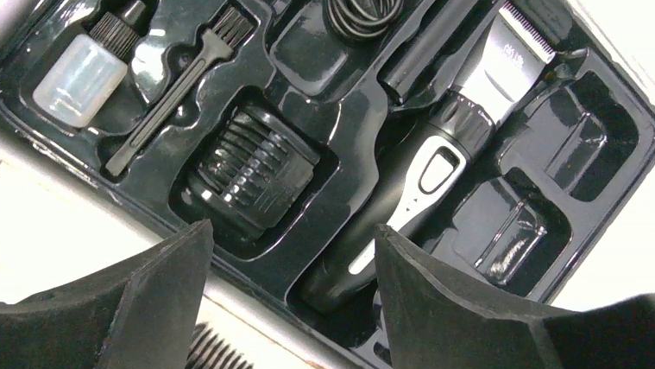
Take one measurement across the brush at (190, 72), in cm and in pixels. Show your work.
Physical size: about 6.7 cm
Edges: (127, 139), (245, 15)
Size in the image = sqrt((245 - 127)^2 + (139 - 15)^2) = 171 px
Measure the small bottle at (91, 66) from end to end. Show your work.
Physical size: about 5.4 cm
Edges: (53, 116), (142, 2)
Size in the image = sqrt((142 - 53)^2 + (116 - 2)^2) = 145 px
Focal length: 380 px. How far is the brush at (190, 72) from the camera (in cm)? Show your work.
Distance from the camera = focal length * physical size / size in the image = 380 * 6.7 / 171 = 14.9 cm
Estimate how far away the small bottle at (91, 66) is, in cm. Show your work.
Distance from the camera = focal length * physical size / size in the image = 380 * 5.4 / 145 = 14.2 cm
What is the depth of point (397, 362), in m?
0.110
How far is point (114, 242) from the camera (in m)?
0.195
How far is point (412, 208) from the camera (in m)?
0.173
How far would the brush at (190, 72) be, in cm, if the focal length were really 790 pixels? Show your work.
Distance from the camera = focal length * physical size / size in the image = 790 * 6.7 / 171 = 31.0 cm
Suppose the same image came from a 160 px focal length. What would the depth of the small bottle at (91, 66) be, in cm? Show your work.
Distance from the camera = focal length * physical size / size in the image = 160 * 5.4 / 145 = 6.0 cm
